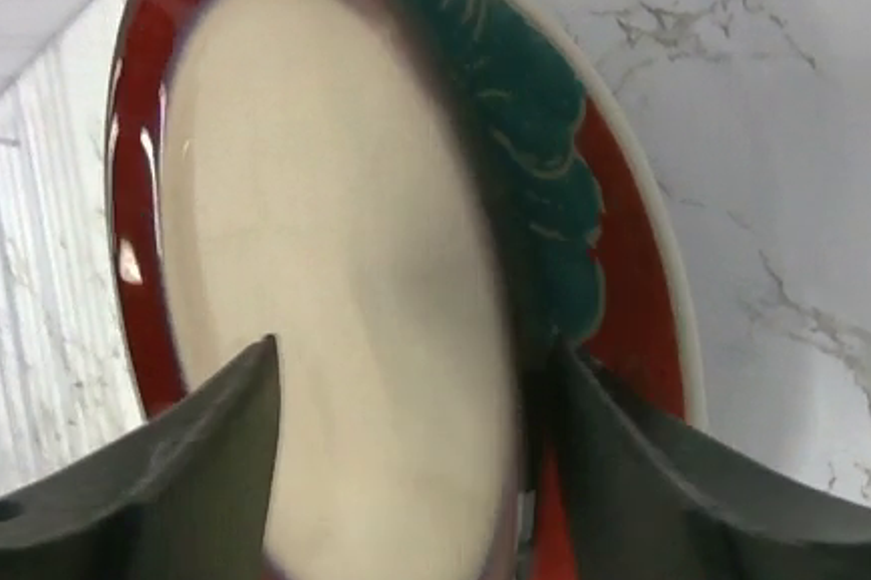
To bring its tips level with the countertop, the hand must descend 58 mm.
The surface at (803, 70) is 0 mm above the countertop.
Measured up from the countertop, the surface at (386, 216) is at 36 mm.
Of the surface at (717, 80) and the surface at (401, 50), the surface at (717, 80) is lower.
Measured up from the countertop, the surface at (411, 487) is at 34 mm.
